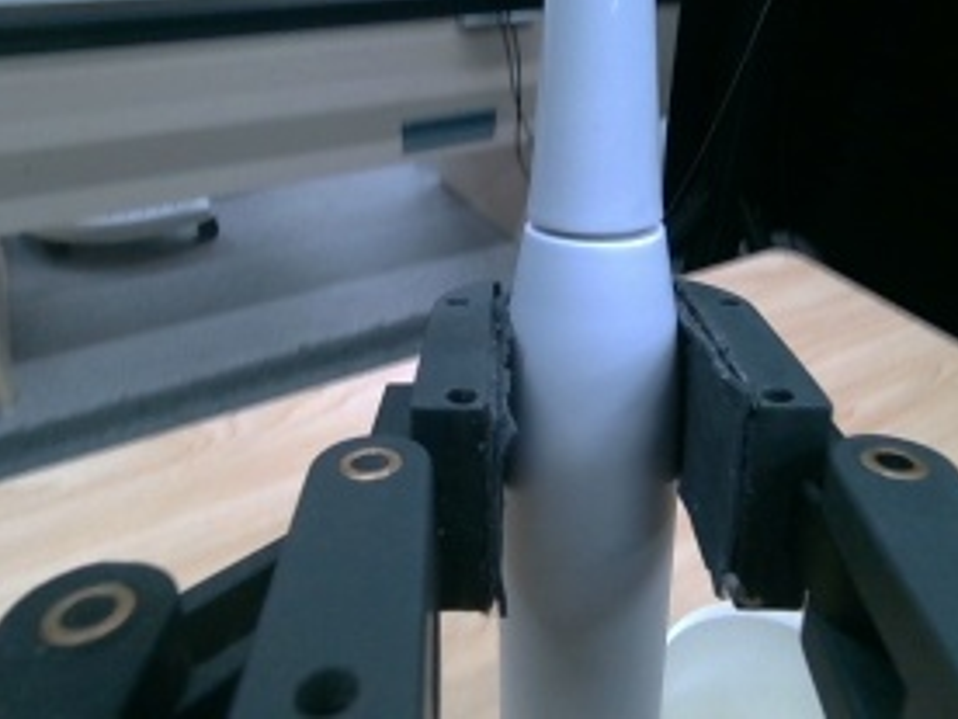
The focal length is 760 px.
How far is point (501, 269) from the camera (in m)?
1.882
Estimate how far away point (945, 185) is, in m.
1.043
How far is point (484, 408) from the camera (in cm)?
7.5
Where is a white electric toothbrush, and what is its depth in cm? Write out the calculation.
Position in the image: (591, 491)
Edges: (512, 301), (672, 303)
Size in the image = √((672 − 512)² + (303 − 301)²) = 160 px
Real size ≈ 2.0 cm
Distance from the camera = focal length × real size / size in the image = 760 × 2.0 / 160 = 9.5 cm
